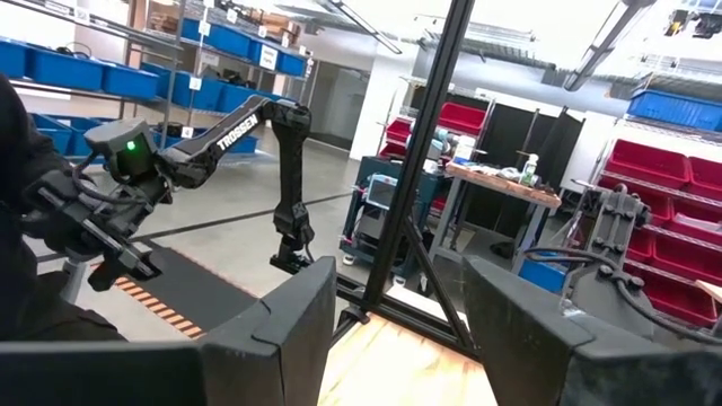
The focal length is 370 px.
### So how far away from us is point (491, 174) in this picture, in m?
about 2.490 m

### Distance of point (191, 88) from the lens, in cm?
about 324.5 cm

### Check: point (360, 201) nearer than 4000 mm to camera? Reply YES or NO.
YES

